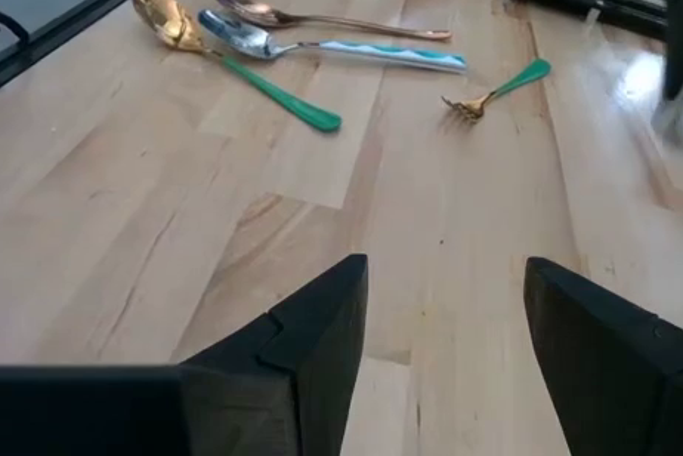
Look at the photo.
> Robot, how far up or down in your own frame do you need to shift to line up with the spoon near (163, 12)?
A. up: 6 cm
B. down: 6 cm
A.
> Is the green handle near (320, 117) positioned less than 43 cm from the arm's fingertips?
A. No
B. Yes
B.
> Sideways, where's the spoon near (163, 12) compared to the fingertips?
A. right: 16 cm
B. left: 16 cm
B.
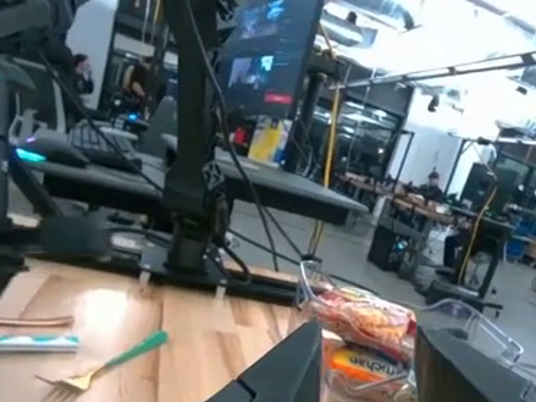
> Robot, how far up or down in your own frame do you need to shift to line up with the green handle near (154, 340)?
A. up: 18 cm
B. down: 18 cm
B.
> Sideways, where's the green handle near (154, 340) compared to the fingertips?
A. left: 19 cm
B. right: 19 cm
A.
